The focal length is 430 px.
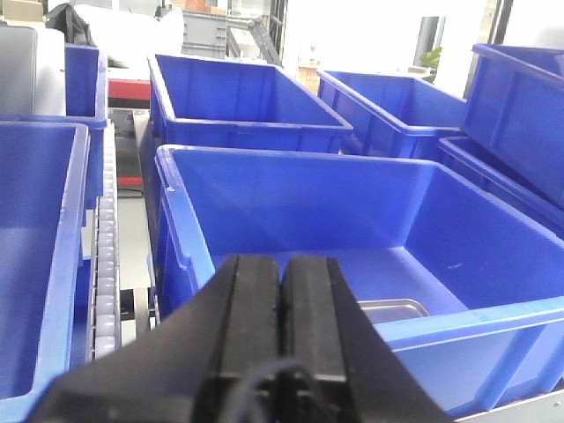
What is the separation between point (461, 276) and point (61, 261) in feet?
1.847

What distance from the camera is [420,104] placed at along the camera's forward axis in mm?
1219

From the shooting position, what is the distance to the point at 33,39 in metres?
0.650

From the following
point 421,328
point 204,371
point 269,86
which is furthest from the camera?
point 269,86

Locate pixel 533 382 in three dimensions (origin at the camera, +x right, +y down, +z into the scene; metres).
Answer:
(0.297, 0.215, 0.495)

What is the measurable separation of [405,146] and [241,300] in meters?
0.808

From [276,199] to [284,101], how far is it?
517mm

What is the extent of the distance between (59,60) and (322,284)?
0.761 meters

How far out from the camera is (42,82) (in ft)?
2.275

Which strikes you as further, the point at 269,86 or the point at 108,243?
the point at 269,86

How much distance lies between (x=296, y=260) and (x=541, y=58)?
90.8 centimetres

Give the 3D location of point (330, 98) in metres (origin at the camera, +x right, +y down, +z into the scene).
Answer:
(0.151, -0.239, 1.108)

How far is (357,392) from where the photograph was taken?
0.069m

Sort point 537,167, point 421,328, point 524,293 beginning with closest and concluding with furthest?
point 421,328 < point 524,293 < point 537,167

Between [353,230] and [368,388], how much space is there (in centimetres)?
67.7

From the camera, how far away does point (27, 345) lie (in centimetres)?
47.8

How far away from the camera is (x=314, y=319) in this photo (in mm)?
90

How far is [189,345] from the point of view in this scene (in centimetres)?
7.6

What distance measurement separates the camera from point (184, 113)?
1164mm

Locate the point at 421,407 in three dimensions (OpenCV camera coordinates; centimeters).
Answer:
(2.2, 3.2, 6.5)

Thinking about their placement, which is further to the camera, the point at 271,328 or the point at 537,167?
the point at 537,167

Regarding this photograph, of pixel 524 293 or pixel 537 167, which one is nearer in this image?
pixel 524 293

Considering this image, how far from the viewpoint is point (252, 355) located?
80 mm
